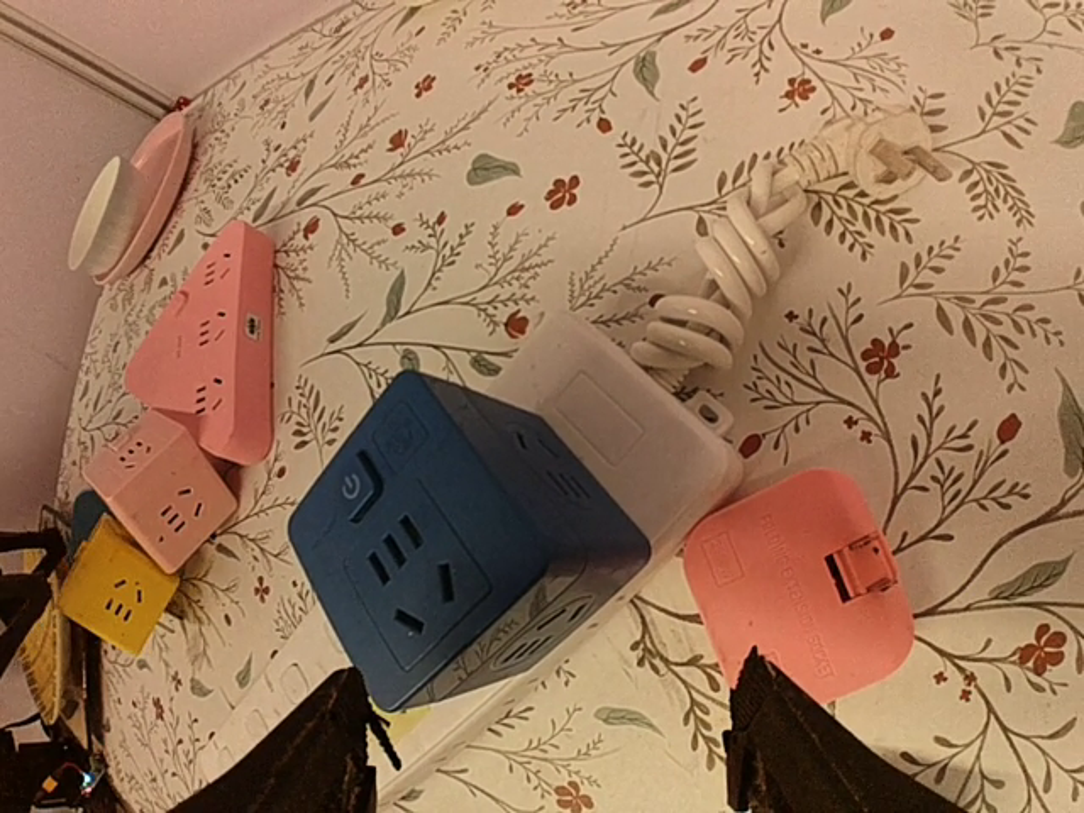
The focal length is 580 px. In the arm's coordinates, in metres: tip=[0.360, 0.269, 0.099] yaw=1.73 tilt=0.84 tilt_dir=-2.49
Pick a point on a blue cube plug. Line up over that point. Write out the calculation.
Blue cube plug: pixel (458, 541)
Where the gripper would land: (686, 634)
Offset right in the picture: about -0.021 m
Offset up in the picture: about 0.030 m
Picture right, in the arm's axes = (cos(yaw), sin(yaw)) = (cos(1.73), sin(1.73)) = (-0.159, 0.987)
Picture up, in the arm's axes = (-sin(yaw), cos(yaw)) = (-0.987, -0.159)
Move = offset right * picture right + offset up * picture up = -0.021 * (-0.159, 0.987) + 0.030 * (-0.987, -0.159) = (-0.026, -0.025) m
Target = tip + move = (0.360, 0.269) + (-0.026, -0.025) = (0.334, 0.244) m
Length of the move = sqrt((-0.026)^2 + (-0.025)^2) = 0.036 m
Lined up before the move (within 0.02 m)? 0.036 >= 0.02, so no
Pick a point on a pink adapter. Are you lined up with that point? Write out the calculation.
Pink adapter: pixel (791, 575)
Where the gripper would land: (686, 634)
Offset right in the picture: about 0.036 m
Offset up in the picture: about 0.017 m
Picture right, in the arm's axes = (cos(yaw), sin(yaw)) = (cos(1.73), sin(1.73)) = (-0.159, 0.987)
Picture up, in the arm's axes = (-sin(yaw), cos(yaw)) = (-0.987, -0.159)
Move = offset right * picture right + offset up * picture up = 0.036 * (-0.159, 0.987) + 0.017 * (-0.987, -0.159) = (-0.023, 0.033) m
Target = tip + move = (0.360, 0.269) + (-0.023, 0.033) = (0.337, 0.302) m
Length of the move = sqrt((-0.023)^2 + 0.033^2) = 0.040 m
Lined up (within 0.02 m)? 0.040 >= 0.02, so no
